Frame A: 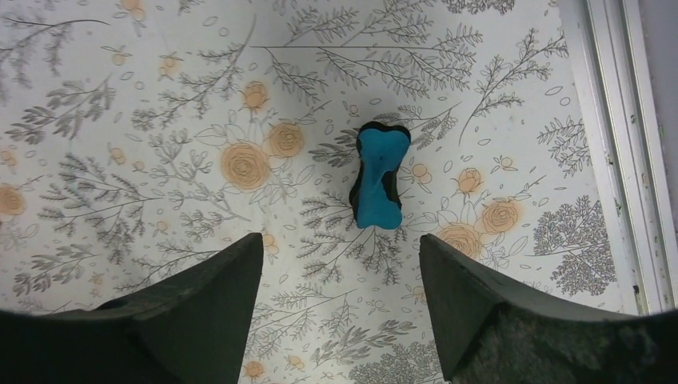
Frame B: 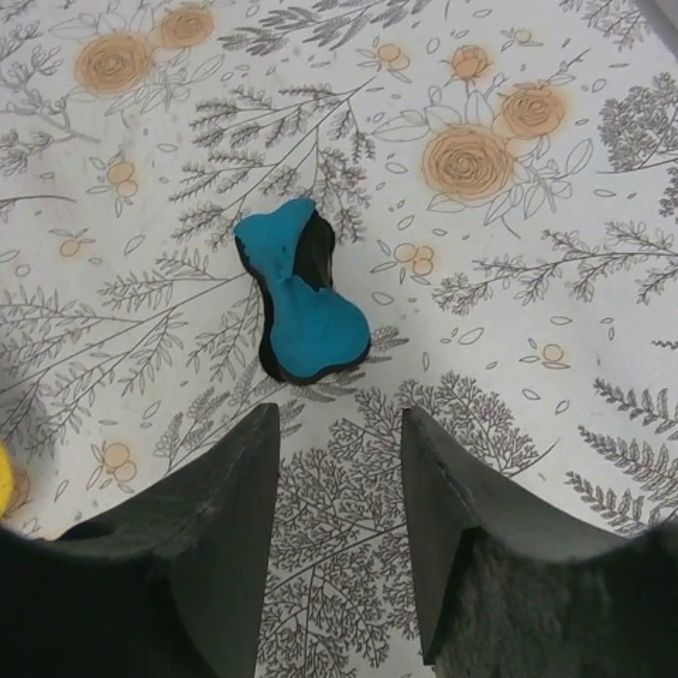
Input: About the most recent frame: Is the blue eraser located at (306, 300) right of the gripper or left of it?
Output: Relative to the end effector, the blue eraser located at (306, 300) falls on the left.
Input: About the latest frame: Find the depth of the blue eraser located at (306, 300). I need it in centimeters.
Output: The distance between the lens and the blue eraser located at (306, 300) is 22.2 centimetres.
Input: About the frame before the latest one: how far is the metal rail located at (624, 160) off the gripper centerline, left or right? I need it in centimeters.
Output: I need to move sideways to line up with the metal rail located at (624, 160), and the move is 20.6 centimetres to the right.
